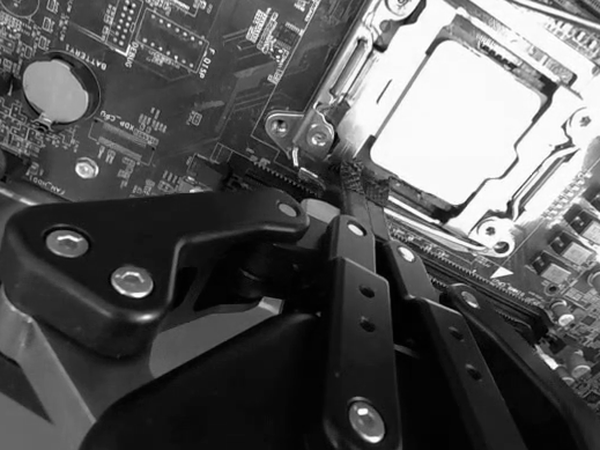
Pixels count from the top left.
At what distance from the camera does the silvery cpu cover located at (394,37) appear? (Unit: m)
The silvery cpu cover located at (394,37) sits about 0.129m away.
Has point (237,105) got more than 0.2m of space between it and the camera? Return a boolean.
false
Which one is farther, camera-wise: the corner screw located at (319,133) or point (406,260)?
The corner screw located at (319,133) lies farther out.
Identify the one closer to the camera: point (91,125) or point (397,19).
It's point (397,19).
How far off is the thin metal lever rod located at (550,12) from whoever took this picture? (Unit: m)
The thin metal lever rod located at (550,12) sits about 0.128m away.
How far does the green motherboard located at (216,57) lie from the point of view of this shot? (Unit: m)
It's about 0.142m away.
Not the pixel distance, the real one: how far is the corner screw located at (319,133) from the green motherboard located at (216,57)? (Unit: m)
0.039m
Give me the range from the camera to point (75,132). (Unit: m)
It's roughly 0.156m from the lens.
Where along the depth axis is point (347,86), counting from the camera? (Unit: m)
Point (347,86) sits about 0.138m away.
